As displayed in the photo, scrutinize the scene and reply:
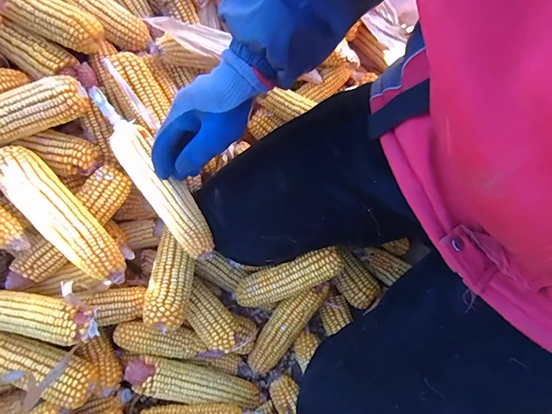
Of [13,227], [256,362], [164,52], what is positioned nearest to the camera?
[13,227]

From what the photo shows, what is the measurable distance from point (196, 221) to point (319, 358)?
9.38 inches

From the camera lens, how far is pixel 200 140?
1.258ft

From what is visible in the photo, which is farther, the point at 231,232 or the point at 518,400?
the point at 231,232

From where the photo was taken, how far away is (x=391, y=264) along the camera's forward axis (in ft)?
1.990

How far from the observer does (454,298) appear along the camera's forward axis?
39.4cm

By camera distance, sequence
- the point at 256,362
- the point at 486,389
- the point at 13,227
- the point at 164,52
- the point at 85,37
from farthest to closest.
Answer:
the point at 256,362 > the point at 164,52 > the point at 85,37 > the point at 13,227 > the point at 486,389

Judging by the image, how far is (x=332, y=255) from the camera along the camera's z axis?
0.497m

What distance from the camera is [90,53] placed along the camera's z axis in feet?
1.523

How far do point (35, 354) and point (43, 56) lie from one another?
0.380 meters

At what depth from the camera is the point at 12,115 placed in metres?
0.396

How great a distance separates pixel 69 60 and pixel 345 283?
0.521 meters

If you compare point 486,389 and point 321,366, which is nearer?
point 486,389

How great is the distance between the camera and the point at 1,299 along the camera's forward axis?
40.1 centimetres

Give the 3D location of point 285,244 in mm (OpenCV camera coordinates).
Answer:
(11, 48, 452)

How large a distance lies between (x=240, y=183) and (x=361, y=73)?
33.5 cm

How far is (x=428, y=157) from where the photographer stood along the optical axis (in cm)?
36.7

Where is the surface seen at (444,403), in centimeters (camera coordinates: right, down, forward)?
(16.1, 19.1, 36.0)

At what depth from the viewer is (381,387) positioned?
38.4 cm

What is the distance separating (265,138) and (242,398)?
14.70 inches

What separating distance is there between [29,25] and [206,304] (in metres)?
0.437

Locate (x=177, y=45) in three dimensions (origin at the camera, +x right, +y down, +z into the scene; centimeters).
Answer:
(-14.1, -22.9, 49.3)

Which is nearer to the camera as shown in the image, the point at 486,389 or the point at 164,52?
the point at 486,389
